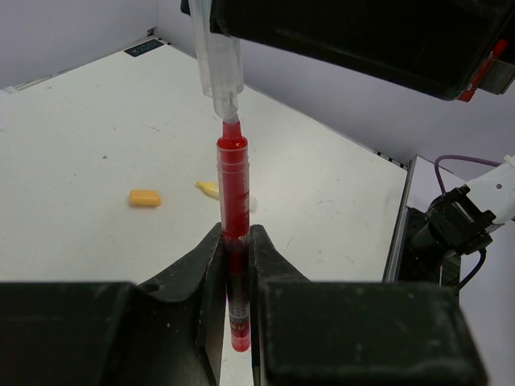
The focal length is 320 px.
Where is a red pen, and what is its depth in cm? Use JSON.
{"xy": [233, 156], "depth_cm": 9.2}
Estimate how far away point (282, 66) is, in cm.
74.9
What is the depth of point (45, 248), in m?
0.392
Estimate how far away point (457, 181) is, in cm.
71.6
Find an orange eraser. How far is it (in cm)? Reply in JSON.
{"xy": [140, 197], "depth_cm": 45.7}
